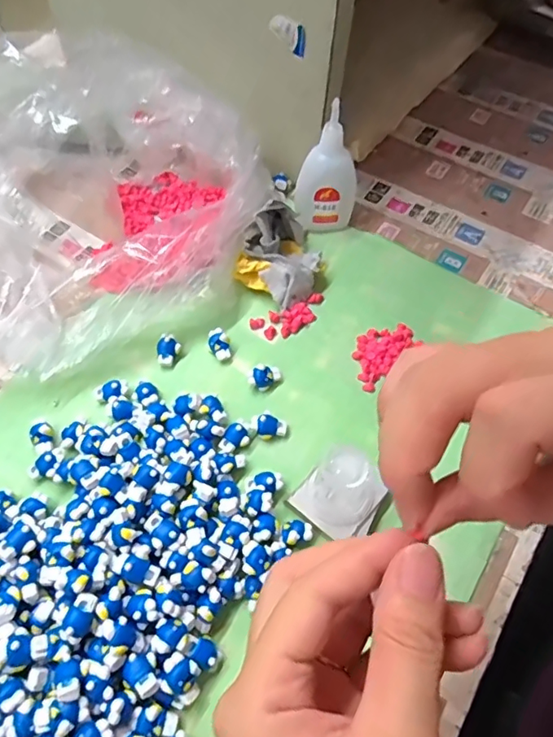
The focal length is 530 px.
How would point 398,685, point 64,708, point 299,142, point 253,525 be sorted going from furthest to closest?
point 299,142 → point 253,525 → point 64,708 → point 398,685

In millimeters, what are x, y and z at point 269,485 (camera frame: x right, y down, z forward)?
(-4, 66, 298)

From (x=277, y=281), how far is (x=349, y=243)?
0.264 feet

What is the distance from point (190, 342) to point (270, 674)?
24.6cm

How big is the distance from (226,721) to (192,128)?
1.225 ft

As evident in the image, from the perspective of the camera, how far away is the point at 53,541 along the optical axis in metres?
0.26

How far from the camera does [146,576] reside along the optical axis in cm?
26.1

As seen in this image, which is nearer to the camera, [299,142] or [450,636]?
[450,636]

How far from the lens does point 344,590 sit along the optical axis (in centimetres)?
16.4

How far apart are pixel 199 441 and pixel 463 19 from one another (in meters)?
0.54

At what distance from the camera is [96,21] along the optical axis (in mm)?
463

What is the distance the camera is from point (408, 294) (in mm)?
389

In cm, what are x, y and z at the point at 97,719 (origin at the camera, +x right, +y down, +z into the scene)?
(-8.0, 15.7, 23.1)

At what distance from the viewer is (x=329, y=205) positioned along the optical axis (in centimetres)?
40.4

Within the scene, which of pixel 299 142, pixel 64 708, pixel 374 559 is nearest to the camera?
pixel 374 559

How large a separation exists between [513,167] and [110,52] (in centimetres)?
33.8

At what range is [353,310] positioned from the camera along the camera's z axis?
37.9 centimetres

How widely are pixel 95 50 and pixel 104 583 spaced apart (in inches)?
14.70

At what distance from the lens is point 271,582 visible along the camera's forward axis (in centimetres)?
19.3

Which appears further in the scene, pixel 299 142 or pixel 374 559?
pixel 299 142

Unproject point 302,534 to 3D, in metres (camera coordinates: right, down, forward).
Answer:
(0.014, 0.090, 0.284)

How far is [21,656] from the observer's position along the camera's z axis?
0.780 ft
